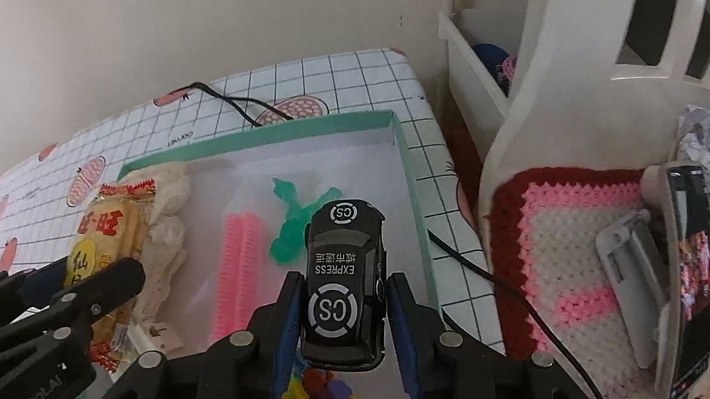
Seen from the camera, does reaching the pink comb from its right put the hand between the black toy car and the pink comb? Yes.
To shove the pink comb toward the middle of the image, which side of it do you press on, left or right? Left.
